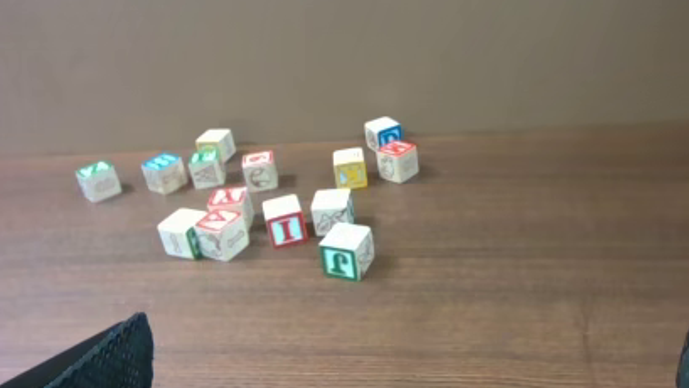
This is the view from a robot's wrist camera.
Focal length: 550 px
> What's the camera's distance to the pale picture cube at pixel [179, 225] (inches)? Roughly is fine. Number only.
18
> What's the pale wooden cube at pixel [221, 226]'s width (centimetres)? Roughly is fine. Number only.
4
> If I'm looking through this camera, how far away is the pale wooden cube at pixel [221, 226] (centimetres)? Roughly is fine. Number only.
44
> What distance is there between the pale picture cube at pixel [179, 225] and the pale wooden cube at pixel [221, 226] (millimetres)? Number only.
36
